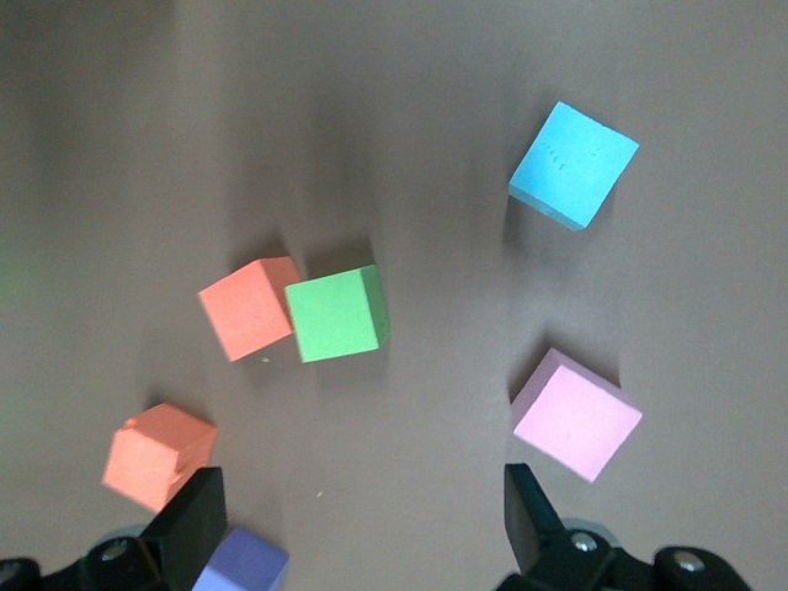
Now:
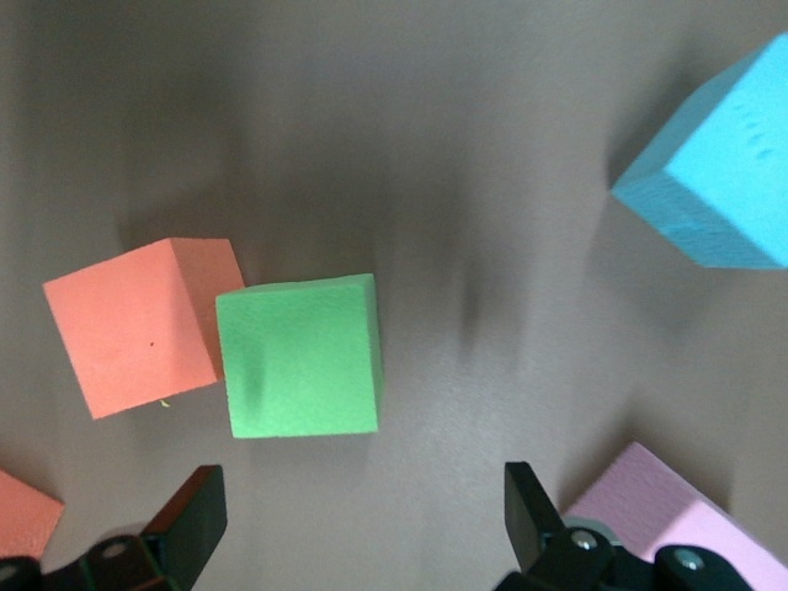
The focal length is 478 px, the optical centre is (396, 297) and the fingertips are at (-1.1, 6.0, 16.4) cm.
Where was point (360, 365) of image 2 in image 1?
[364, 313]
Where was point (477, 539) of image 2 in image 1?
[457, 421]
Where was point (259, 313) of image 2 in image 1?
[308, 293]
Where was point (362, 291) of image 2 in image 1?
[360, 273]
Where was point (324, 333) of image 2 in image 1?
[344, 299]
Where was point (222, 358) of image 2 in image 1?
[292, 320]
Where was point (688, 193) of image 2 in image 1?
[529, 193]
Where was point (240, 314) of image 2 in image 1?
[299, 295]
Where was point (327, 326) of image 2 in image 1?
[345, 296]
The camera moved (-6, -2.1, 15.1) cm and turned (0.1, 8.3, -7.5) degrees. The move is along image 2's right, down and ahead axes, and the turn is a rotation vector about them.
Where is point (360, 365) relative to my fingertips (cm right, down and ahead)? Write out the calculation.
Same point in image 1: (364, 313)
Lens distortion: small
Without the rotation = (364, 313) rotated by (-0.1, -8.3, 7.5) degrees = (292, 305)
Disparity in x = 292 - 360 = -68 px
Pixels from centre = 292 - 396 = -104 px
Depth = (focal length * move right - pixels from centre * move ahead) / disparity = (478 * (-6) - (-104) * 15.1) / (-68) = (-2868 - (-1570.4)) / (-68) = -1297.6 / (-68) = 19.1 cm
Right of the camera = (x - centre x) * depth / focal length = (360 - 396) * 19.1 / 478 = -1.4 cm
Down from the camera = (y - centre y) * depth / focal length = (365 - 297) * 19.1 / 478 = 2.7 cm
Offset = (right, down, depth) - fingertips = (-1.4, 2.7, 19.1) - (-1.1, 6.0, 16.4) = (-0.3, -3.3, 2.7) cm
Between the fingers? no
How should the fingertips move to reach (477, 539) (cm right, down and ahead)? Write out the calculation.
Same point in image 1: (457, 421)
Lens distortion: small
Without the rotation = (457, 421) rotated by (-0.1, -8.3, 7.5) degrees = (371, 424)
Disparity in y = 424 - 539 = -115 px
Pixels from centre = 424 - 297 = 127 px
Depth = (focal length * move down - pixels from centre * move ahead) / disparity = (478 * (-2.1) - 127 * 15.1) / (-115) = (-1003.8 - 1917.7) / (-115) = -2921.5 / (-115) = 25.4 cm
Right of the camera = (x - centre x) * depth / focal length = (477 - 396) * 25.4 / 478 = 4.3 cm
Down from the camera = (y - centre y) * depth / focal length = (539 - 297) * 25.4 / 478 = 12.9 cm
Offset = (right, down, depth) - fingertips = (4.3, 12.9, 25.4) - (-1.1, 6.0, 16.4) = (5.4, 6.9, 9.0) cm
Between the fingers? no
